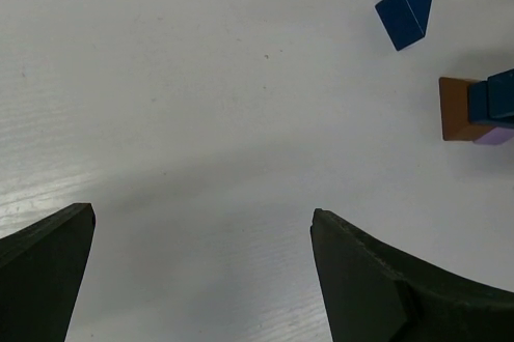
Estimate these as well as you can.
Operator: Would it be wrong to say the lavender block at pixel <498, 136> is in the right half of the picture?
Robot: no
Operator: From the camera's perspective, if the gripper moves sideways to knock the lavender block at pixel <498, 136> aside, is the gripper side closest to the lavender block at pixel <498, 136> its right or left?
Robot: right
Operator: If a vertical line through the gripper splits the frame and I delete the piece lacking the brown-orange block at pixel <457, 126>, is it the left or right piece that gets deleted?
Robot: left
